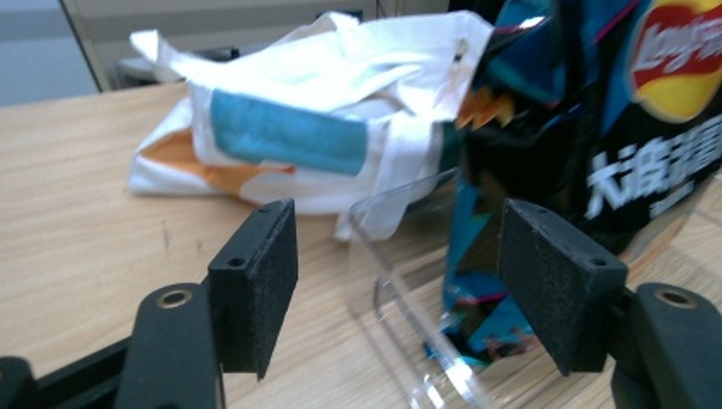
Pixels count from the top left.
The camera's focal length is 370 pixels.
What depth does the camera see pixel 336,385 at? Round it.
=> 20 cm
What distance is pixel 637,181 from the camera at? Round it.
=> 15 cm
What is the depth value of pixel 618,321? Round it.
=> 7 cm
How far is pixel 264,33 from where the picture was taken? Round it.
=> 141 cm
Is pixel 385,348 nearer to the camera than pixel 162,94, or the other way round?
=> Pixel 385,348
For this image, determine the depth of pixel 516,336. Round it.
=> 19 cm
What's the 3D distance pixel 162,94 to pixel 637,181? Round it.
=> 47 cm
